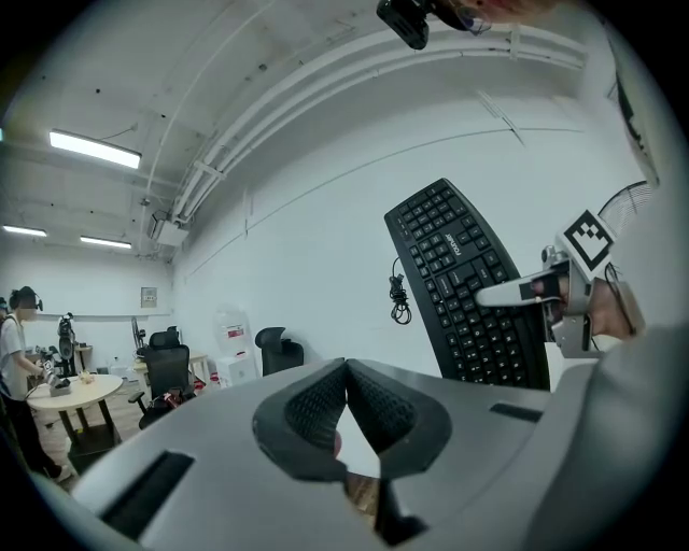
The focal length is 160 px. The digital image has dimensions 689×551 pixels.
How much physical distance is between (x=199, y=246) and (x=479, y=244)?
146.53 inches

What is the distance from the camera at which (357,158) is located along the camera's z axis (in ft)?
3.45

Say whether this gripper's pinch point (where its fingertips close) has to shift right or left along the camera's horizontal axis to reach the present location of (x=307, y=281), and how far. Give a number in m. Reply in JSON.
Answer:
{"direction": "left", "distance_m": 0.282}

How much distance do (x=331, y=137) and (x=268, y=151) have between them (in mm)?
972

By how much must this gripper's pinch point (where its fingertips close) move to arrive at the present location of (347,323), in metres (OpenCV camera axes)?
(0.011, 0.254, 0.916)

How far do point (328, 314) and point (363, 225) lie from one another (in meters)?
0.64

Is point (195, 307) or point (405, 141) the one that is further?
point (195, 307)

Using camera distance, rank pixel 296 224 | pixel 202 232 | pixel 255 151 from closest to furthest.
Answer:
pixel 296 224 < pixel 255 151 < pixel 202 232

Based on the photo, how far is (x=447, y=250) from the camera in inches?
8.66

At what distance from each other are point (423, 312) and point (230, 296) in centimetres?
211.0

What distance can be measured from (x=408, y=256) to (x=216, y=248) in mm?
2661

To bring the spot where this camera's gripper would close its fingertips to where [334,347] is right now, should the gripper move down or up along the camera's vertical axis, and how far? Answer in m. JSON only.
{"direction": "down", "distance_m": 0.434}

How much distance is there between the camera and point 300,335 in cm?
119.1

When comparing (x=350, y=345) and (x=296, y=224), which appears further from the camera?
(x=296, y=224)

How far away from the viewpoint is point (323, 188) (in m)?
1.17

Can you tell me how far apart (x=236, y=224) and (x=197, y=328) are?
2229mm

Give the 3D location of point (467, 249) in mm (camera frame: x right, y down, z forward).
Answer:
(180, -39, 202)

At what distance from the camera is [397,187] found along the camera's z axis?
914 mm

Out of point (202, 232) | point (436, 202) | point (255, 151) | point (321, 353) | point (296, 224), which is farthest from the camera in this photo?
point (202, 232)

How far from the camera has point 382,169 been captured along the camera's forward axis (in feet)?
3.16

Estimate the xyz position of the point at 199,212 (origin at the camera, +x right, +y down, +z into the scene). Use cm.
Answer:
(-309.7, -136.5, 267.6)

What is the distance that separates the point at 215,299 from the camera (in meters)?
1.94

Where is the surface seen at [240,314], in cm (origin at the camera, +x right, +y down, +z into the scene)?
(-107.8, 40.5, 150.5)

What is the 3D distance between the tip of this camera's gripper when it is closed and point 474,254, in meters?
0.21

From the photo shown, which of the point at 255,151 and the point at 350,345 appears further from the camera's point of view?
the point at 255,151

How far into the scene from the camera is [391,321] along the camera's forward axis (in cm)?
90.3

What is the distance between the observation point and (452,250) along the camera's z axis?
0.22 m
